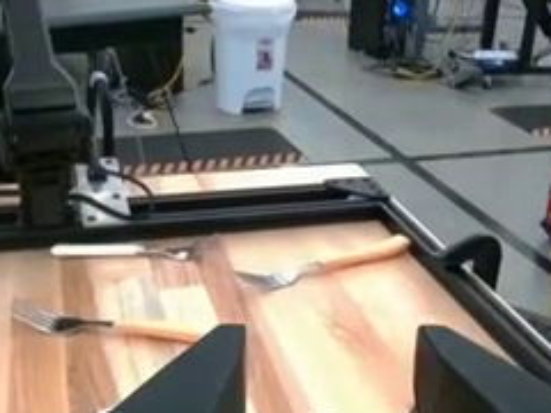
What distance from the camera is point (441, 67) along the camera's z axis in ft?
16.11

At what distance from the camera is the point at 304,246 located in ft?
2.59

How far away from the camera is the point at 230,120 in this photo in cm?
383.3

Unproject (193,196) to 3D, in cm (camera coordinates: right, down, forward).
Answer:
(-9.5, -1.1, 85.8)

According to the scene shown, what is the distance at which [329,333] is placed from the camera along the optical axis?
2.100 feet

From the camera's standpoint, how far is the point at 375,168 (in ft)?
10.86

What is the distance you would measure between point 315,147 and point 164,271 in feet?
9.34

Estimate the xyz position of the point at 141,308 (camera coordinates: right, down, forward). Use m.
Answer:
(-0.120, 0.091, 0.658)

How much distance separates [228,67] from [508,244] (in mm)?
1806

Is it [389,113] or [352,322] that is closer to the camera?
[352,322]

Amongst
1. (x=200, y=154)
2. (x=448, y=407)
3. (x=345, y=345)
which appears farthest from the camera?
(x=200, y=154)

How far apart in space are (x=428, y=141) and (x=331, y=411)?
3275mm

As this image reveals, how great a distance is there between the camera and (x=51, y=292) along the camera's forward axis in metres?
0.68

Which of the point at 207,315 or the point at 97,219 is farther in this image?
the point at 97,219

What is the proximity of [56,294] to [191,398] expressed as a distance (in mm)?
626

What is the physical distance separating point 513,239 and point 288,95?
6.373ft

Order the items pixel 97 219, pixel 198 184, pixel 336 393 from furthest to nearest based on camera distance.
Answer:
pixel 198 184 → pixel 97 219 → pixel 336 393

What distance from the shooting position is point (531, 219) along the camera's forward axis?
2.90 meters

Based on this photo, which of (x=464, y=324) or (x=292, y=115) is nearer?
(x=464, y=324)

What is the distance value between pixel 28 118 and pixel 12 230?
12.5 centimetres

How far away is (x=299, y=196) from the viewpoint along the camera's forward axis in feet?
2.89

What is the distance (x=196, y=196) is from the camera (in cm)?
85.8

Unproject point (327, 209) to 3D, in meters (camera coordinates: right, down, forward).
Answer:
(0.058, 0.004, 0.849)
